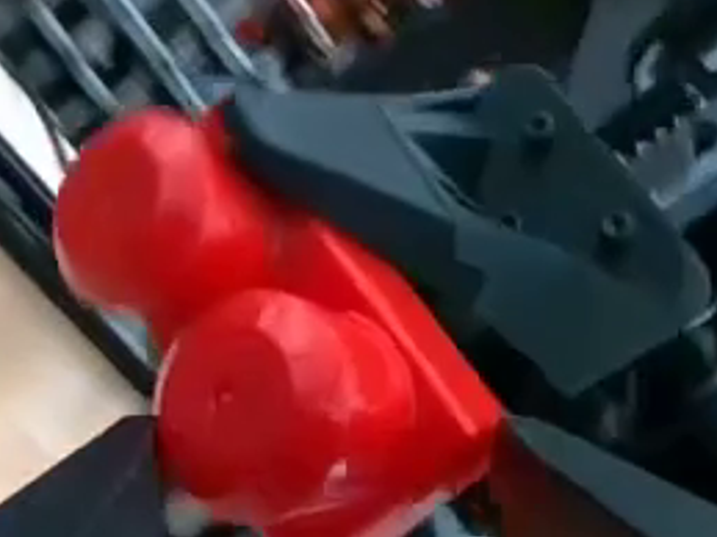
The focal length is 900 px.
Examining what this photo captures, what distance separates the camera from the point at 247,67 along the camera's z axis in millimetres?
2161

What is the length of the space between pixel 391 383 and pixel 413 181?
0.106 feet

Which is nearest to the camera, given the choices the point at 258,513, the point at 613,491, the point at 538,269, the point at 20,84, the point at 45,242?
the point at 613,491

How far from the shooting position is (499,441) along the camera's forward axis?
0.350ft

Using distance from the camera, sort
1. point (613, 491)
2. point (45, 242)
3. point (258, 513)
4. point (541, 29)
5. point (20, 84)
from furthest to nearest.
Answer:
1. point (20, 84)
2. point (45, 242)
3. point (541, 29)
4. point (258, 513)
5. point (613, 491)

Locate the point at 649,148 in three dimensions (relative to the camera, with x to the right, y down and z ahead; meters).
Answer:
(0.052, -0.022, 0.171)

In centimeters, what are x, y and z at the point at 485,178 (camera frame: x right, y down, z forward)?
(2.1, -1.6, 16.1)

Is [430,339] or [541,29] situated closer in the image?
[430,339]

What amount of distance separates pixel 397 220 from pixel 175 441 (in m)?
0.045

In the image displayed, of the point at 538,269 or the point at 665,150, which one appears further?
the point at 665,150

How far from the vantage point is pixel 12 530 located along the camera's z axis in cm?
6.9

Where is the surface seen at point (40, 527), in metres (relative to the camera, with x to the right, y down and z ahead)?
(-0.026, 0.021, 0.070)

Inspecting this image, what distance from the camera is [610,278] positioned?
146mm

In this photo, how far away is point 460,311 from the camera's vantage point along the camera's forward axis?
0.146 metres

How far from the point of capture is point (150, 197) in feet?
0.372

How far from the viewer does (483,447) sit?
11.3cm

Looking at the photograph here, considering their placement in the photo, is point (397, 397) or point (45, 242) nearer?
point (397, 397)

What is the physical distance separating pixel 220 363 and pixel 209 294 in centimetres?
1.5

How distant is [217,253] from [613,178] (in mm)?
72

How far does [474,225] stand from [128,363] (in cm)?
53.9

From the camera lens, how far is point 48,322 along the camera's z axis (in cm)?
58.9

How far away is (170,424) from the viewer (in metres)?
0.104
